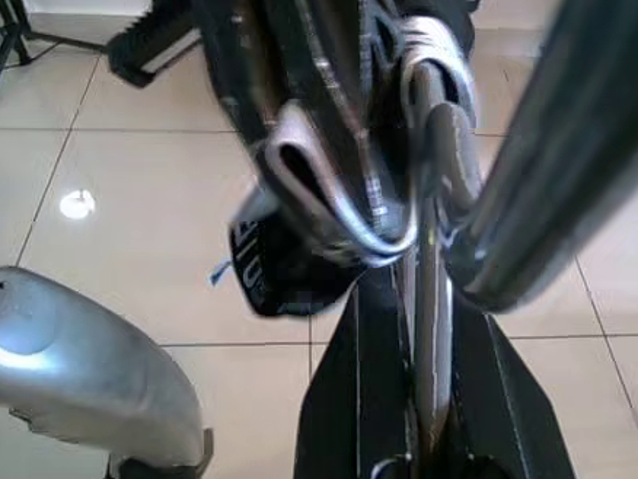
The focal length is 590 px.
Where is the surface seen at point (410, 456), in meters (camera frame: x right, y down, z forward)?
(0.010, 0.024, 0.067)

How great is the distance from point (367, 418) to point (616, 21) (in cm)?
4.9

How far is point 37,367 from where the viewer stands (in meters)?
0.436

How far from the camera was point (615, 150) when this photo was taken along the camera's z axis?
0.163 ft

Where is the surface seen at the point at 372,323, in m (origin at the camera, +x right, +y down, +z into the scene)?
(0.007, 0.011, 0.079)

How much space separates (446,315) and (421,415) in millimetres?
12

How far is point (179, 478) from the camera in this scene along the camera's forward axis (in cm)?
67.2

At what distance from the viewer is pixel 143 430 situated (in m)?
0.550

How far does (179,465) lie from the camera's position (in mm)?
652

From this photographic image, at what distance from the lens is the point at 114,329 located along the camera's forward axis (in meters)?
0.507

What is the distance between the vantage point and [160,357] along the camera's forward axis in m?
0.570

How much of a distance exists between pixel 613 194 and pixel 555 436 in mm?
33

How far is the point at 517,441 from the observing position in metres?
0.068

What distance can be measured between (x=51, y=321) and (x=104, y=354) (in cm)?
5.5

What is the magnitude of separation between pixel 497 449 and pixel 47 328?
440 mm

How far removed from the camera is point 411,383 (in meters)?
0.072

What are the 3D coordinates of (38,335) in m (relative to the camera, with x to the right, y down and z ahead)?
(-0.200, 0.067, 0.438)
